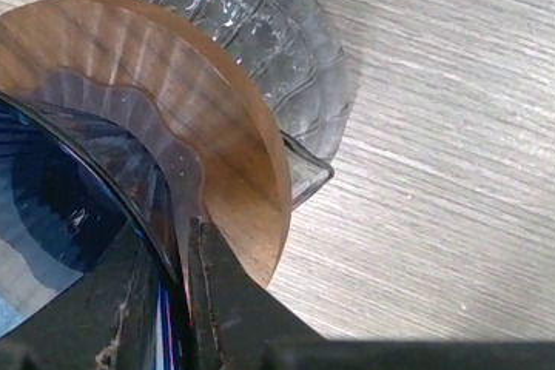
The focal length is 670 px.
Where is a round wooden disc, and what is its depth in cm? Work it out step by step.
Position in the image: (97, 53)
Edges: (18, 9), (290, 203)
Size in pixels = √((290 - 18)² + (203 - 9)²) = 334 px
True size ≈ 7.9 cm
Depth = focal length × true size / size in pixels = 670 × 7.9 / 334 = 15.8 cm
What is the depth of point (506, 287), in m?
0.263
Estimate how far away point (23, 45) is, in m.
0.160
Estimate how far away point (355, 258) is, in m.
0.277
